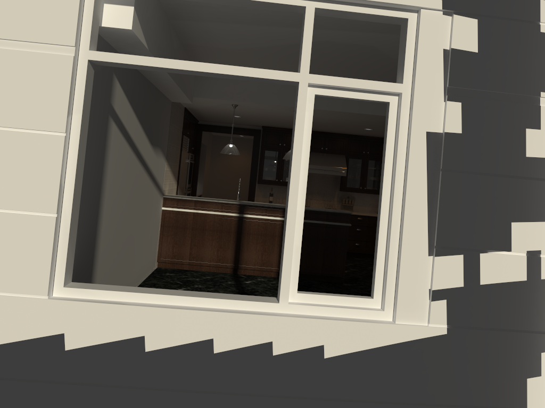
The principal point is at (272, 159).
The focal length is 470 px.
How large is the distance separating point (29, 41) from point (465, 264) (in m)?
3.30

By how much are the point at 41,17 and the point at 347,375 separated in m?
3.14

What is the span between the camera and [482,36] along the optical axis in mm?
3309

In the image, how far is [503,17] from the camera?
334 cm

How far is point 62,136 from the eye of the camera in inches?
121

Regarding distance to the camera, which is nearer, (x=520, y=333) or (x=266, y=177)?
(x=520, y=333)

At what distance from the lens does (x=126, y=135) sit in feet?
15.4

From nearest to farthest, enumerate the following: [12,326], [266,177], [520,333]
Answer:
[12,326], [520,333], [266,177]

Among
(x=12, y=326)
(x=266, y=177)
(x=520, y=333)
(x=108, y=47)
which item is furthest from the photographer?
(x=266, y=177)

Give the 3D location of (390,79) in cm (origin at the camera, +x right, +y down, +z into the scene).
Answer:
(164, -110, 649)

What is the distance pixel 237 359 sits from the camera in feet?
10.2

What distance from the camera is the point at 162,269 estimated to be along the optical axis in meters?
6.93

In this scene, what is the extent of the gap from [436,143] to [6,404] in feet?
10.9

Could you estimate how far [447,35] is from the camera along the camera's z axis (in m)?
3.31

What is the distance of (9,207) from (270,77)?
1.92 metres

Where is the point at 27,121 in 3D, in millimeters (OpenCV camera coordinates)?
(-1600, -251, 3074)

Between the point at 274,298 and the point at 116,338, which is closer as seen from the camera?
the point at 116,338

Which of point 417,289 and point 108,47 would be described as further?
point 108,47

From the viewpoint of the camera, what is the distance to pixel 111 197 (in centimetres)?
437

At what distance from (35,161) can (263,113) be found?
5288 mm

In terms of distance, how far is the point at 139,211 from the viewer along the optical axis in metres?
5.54

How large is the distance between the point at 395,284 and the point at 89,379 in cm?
213

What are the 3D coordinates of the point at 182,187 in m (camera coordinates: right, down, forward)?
(-1.70, 0.54, 8.93)
